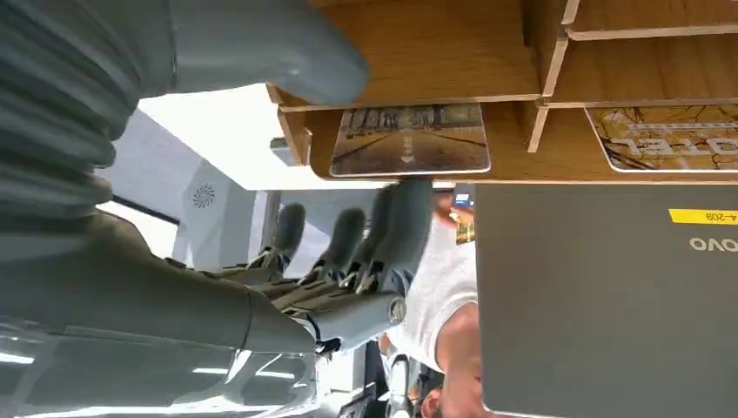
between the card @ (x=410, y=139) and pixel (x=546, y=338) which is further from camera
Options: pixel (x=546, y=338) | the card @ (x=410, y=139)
pixel (x=546, y=338)

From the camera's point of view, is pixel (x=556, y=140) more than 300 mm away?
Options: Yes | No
No

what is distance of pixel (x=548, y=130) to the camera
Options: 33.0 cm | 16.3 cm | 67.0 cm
16.3 cm

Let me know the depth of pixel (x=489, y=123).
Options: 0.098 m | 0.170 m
0.170 m

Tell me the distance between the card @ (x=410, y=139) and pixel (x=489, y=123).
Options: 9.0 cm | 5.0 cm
5.0 cm

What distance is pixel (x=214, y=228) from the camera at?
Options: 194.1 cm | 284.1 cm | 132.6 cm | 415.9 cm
132.6 cm

